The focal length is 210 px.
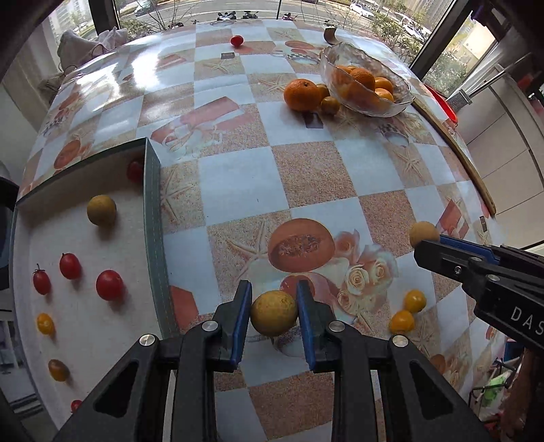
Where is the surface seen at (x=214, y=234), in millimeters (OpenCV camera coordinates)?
(-45, 1, 152)

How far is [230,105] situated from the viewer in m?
0.189

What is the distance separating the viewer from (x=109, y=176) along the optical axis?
144mm

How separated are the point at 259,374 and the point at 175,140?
0.698 ft

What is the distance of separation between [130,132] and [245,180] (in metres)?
0.146

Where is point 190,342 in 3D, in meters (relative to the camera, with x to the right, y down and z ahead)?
(-0.032, 0.041, 0.067)

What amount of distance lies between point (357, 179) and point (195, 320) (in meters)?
0.184

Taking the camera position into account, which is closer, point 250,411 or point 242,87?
point 250,411

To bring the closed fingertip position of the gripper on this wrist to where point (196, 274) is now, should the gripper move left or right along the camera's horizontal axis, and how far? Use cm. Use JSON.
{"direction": "left", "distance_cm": 5.6}

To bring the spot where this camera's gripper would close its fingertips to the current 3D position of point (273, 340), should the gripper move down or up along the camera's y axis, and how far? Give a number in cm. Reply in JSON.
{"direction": "down", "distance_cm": 4.3}

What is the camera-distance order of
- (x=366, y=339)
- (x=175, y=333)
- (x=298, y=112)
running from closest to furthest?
(x=366, y=339) < (x=175, y=333) < (x=298, y=112)

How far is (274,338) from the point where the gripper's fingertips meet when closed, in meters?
0.043

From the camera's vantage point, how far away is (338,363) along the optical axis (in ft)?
0.205

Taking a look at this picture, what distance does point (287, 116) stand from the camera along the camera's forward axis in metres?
0.194

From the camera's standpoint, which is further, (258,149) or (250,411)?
(258,149)

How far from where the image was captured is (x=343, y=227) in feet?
0.551

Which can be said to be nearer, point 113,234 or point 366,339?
point 366,339

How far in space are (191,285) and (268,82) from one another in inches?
9.30

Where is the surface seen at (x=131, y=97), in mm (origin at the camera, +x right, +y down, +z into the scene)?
(-183, -174, 181)

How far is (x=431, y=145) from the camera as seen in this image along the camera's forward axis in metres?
0.225

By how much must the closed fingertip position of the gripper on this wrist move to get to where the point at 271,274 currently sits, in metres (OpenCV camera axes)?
(-0.001, -0.004, 0.020)

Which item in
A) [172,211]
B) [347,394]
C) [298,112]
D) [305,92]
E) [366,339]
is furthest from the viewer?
[298,112]

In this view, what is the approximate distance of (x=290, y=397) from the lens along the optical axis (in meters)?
0.125

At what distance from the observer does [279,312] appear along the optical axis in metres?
0.103

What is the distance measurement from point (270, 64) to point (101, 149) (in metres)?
0.240

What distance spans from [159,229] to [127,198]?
51 millimetres

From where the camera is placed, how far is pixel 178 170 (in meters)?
0.162
